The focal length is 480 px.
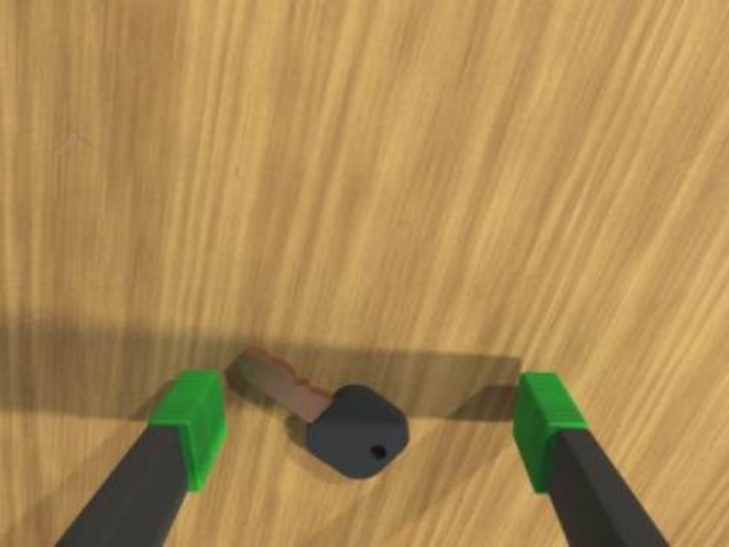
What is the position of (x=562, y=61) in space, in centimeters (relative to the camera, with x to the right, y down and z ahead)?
(3.3, -3.5, 8.0)

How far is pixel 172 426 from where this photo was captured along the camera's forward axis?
0.08 meters

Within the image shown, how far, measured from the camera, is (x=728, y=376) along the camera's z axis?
101mm

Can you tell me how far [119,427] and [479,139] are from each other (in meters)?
0.10

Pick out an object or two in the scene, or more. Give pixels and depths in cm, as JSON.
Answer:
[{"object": "key", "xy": [334, 417], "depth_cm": 10.1}]

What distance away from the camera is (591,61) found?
0.262ft

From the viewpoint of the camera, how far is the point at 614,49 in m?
0.08

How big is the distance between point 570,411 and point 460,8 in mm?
70

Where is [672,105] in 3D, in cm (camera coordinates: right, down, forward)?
(5.3, -2.9, 8.2)

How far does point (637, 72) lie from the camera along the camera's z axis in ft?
0.26

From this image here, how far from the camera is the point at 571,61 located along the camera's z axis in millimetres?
80

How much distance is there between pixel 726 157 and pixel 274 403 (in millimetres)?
100

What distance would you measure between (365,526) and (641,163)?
100 mm

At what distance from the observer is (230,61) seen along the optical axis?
81 mm

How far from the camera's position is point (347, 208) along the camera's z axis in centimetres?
8.9
